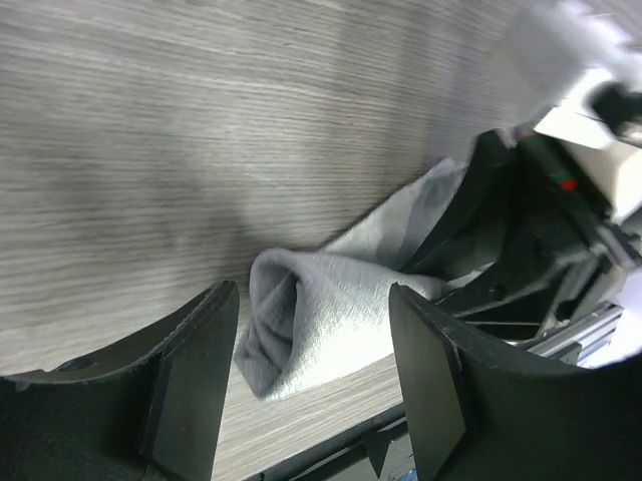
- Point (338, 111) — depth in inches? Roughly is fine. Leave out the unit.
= 7
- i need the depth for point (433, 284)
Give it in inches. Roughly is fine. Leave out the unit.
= 9
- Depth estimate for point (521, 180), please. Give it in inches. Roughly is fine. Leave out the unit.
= 7
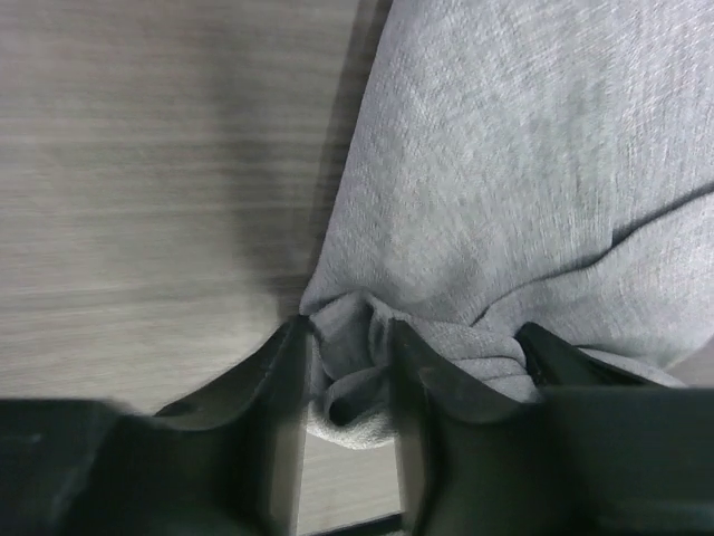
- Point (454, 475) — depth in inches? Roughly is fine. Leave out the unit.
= 2
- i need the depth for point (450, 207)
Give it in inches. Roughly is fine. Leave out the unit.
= 5
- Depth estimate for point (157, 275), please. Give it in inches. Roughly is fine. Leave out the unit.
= 5
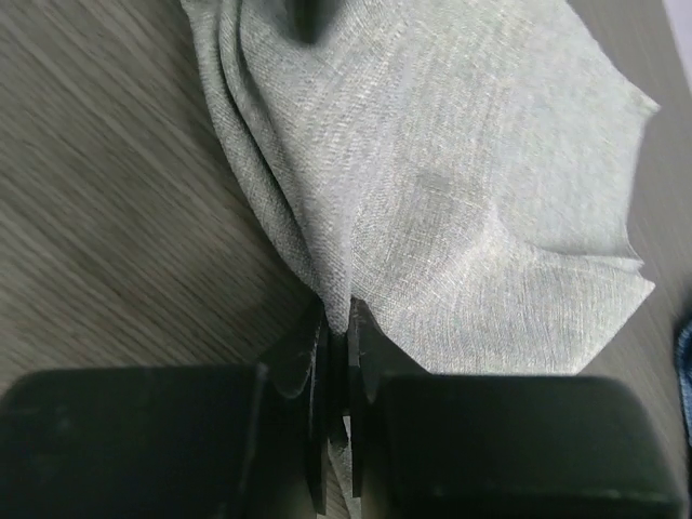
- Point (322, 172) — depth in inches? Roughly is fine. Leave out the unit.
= 5
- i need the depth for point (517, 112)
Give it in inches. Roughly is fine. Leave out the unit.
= 9
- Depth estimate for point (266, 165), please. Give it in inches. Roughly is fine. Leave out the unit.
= 5
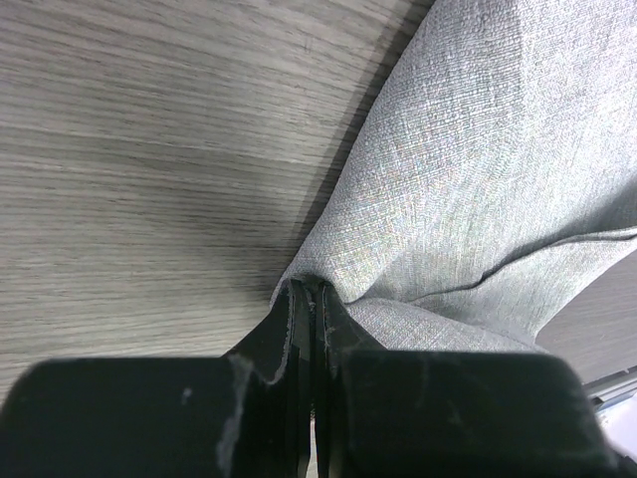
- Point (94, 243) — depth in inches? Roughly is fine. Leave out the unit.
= 4
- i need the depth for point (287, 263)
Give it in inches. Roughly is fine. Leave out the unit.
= 6
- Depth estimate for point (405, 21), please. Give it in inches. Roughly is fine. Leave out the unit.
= 5
